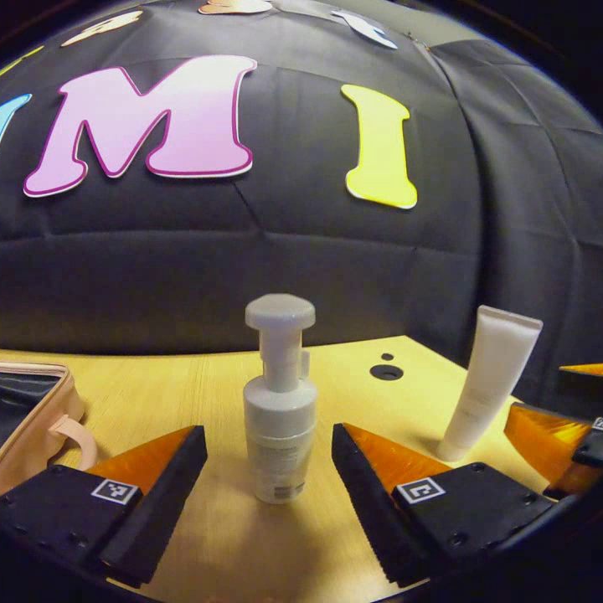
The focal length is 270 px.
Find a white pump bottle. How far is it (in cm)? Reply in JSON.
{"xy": [279, 392], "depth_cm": 13.0}
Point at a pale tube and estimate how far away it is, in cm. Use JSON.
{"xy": [506, 332], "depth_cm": 15.5}
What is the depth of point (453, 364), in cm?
42.2
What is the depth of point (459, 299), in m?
0.551
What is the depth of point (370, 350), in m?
0.496
